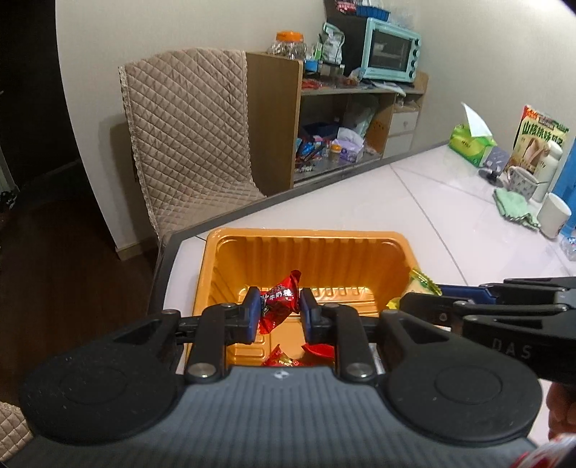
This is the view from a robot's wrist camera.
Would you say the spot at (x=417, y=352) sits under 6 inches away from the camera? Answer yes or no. yes
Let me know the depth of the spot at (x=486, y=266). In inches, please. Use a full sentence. From the viewpoint of this photo, the spot at (x=486, y=266) is 13.3 inches away.
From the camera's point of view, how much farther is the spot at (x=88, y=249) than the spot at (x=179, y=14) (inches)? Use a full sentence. The depth offset of the spot at (x=88, y=249) relative to the spot at (x=179, y=14) is 20.9 inches.
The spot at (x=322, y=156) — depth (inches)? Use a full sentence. The photo places the spot at (x=322, y=156) at a depth of 45.1 inches.
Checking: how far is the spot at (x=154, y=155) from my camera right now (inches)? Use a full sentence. From where the picture was taken, the spot at (x=154, y=155) is about 31.6 inches away.
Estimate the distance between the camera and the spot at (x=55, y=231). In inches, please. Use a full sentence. The z-distance from the camera to the spot at (x=55, y=231) is 52.1 inches.
